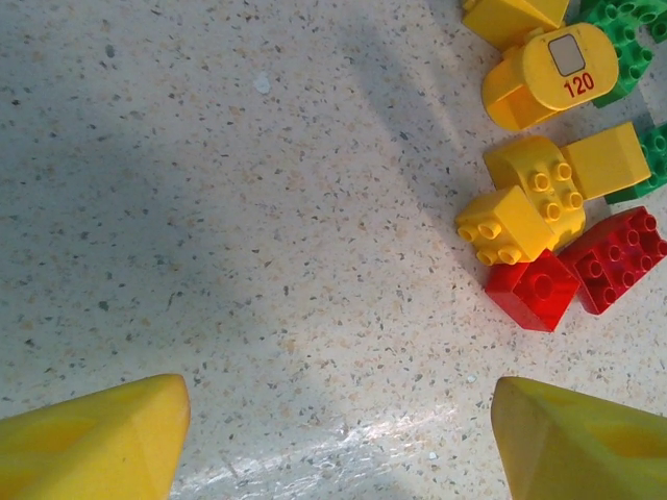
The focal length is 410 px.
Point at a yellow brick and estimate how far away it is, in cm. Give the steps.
Pixel: (503, 226)
Endpoints: (479, 197), (527, 260)
Apparent size = √((527 − 479)² + (260 − 197)²) = 79 px
True size ≈ 3.8 cm
Distance = focal length × true size / apparent size = 410 × 3.8 / 79 = 19.7 cm
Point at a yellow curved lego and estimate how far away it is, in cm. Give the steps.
Pixel: (566, 67)
Endpoints: (532, 39), (564, 110)
Apparent size = √((564 − 532)² + (110 − 39)²) = 78 px
True size ≈ 3.8 cm
Distance = focal length × true size / apparent size = 410 × 3.8 / 78 = 20.0 cm
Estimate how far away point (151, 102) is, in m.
0.171
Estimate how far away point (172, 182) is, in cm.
17.1
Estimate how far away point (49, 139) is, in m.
0.159
